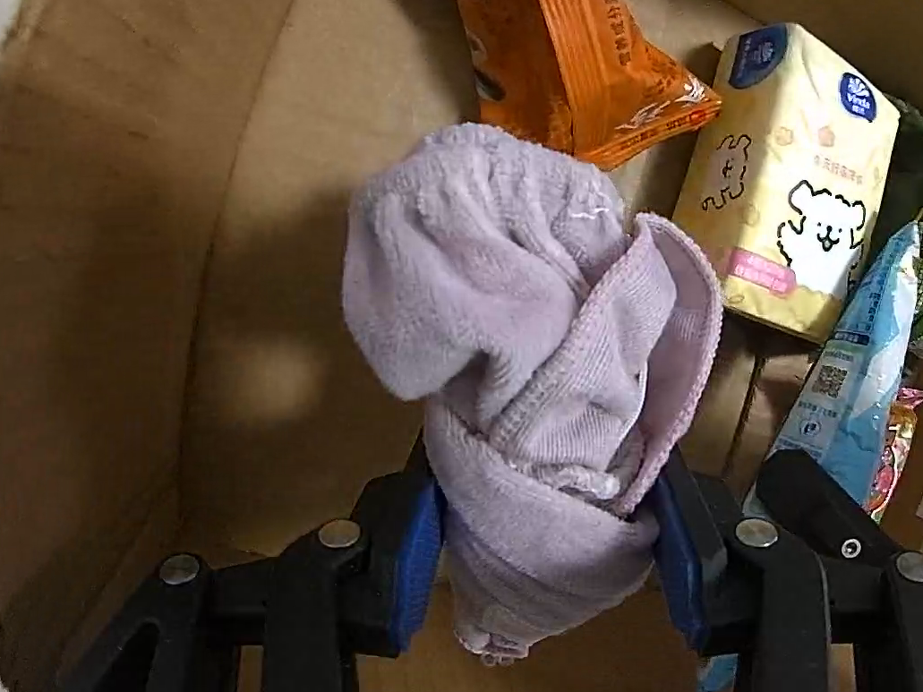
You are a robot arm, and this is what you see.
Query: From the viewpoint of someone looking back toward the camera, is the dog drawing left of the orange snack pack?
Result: yes
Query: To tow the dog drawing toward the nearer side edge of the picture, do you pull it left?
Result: no
